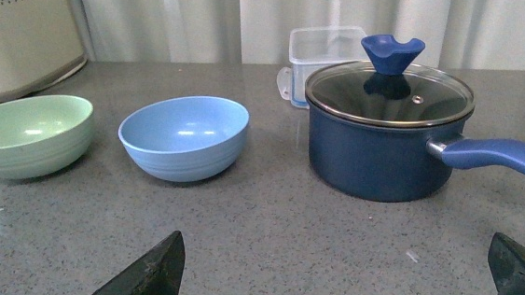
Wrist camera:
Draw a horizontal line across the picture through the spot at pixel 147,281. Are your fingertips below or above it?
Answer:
above
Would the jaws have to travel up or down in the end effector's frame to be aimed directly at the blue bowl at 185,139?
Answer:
down
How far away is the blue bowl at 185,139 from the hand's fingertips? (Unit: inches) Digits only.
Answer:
14.9
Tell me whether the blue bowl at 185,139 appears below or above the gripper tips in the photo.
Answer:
above
